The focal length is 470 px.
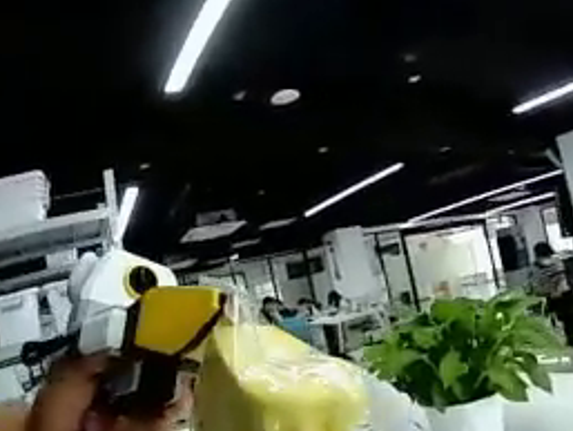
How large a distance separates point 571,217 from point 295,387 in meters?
6.173

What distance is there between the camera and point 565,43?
311.4cm

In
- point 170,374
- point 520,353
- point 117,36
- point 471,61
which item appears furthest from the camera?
point 471,61

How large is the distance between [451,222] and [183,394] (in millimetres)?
5543

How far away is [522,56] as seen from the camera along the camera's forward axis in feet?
11.149

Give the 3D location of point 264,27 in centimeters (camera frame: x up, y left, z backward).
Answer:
(121.4, 18.8, -287.0)

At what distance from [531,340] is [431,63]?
323.5 centimetres

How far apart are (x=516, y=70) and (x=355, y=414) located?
13.875 feet

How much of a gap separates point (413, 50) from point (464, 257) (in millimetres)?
2841

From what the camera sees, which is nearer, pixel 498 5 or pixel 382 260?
pixel 498 5

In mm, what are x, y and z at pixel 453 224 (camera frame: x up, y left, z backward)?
(-66, -1988, -5405)

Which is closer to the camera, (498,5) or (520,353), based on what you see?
(520,353)

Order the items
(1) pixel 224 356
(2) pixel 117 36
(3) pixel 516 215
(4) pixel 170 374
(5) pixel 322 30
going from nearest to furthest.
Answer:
1. (1) pixel 224 356
2. (4) pixel 170 374
3. (2) pixel 117 36
4. (5) pixel 322 30
5. (3) pixel 516 215

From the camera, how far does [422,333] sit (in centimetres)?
77.2

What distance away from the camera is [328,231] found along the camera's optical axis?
609.9 centimetres

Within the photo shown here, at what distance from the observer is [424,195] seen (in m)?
5.494

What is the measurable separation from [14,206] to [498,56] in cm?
353.4

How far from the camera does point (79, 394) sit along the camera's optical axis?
0.263m

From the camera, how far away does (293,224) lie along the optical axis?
616.8 centimetres

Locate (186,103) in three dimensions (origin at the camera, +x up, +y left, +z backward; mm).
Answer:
(899, 805, -3605)

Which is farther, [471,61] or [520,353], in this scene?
[471,61]

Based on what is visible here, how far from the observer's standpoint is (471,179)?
544.5 cm

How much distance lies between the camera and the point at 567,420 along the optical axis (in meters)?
0.766
